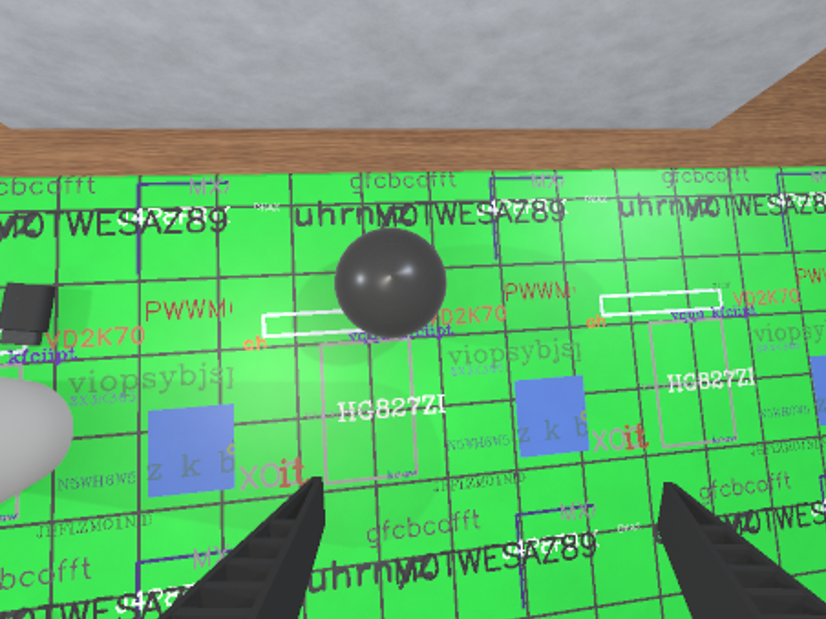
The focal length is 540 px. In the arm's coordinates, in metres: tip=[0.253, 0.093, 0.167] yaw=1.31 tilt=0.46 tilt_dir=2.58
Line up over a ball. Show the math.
Ball: pixel (390, 282)
Spot straight below the gripper: (423, 417)
Offset right in the image ≈ -0.026 m
Offset up in the image ≈ 0.078 m
Image right, in the arm's axes = (cos(yaw), sin(yaw)) = (cos(1.31), sin(1.31)) = (0.258, 0.966)
Image up, in the arm's axes = (-sin(yaw), cos(yaw)) = (-0.966, 0.258)
Move = offset right · image right + offset up · image up = -0.026 · (0.258, 0.966) + 0.078 · (-0.966, 0.258) = (-0.082, -0.005) m
Goal = tip + move = (0.253, 0.093) + (-0.082, -0.005) = (0.171, 0.088) m
Length of the move = √((-0.082)² + (-0.005)²) = 0.082 m
Lined up before the move (within 0.02 m)? 0.082 ≥ 0.02, so no
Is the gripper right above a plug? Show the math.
Plug: pixel (26, 313)
Spot straight below the gripper: (423, 417)
Offset right in the image ≈ -0.230 m
Offset up in the image ≈ 0.059 m
Image right, in the arm's axes = (cos(yaw), sin(yaw)) = (cos(1.31), sin(1.31)) = (0.258, 0.966)
Image up, in the arm's axes = (-sin(yaw), cos(yaw)) = (-0.966, 0.258)
Move = offset right · image right + offset up · image up = -0.230 · (0.258, 0.966) + 0.059 · (-0.966, 0.258) = (-0.116, -0.207) m
Goal = tip + move = (0.253, 0.093) + (-0.116, -0.207) = (0.137, -0.114) m
Length of the move = √((-0.116)² + (-0.207)²) = 0.237 m
Lined up (within 0.02 m)? 0.237 ≥ 0.02, so no
